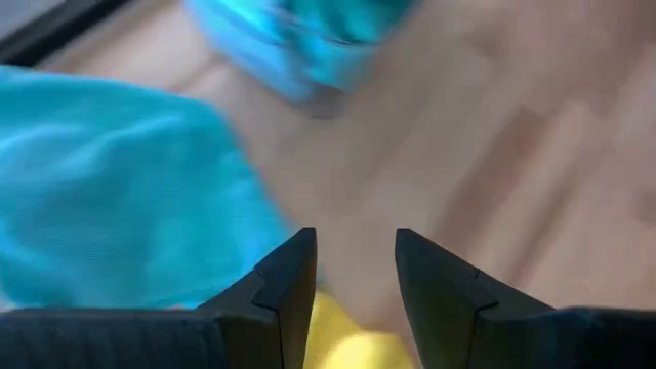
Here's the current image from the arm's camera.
Input: Figure out the distance from the fingertips to the flat teal towel @ (113, 195).
Output: The flat teal towel @ (113, 195) is 19.2 cm away.
Input: Determine the lateral and vertical displacement of the end effector required to align it with the loose yellow towel @ (343, 346) in the gripper's frame.
Output: Translate 0.2 cm to the left and 11.5 cm down.
Input: Along the tool's pointing axis, how far past the tip is the loose yellow towel @ (343, 346)?
Output: Looks like 6.9 cm.
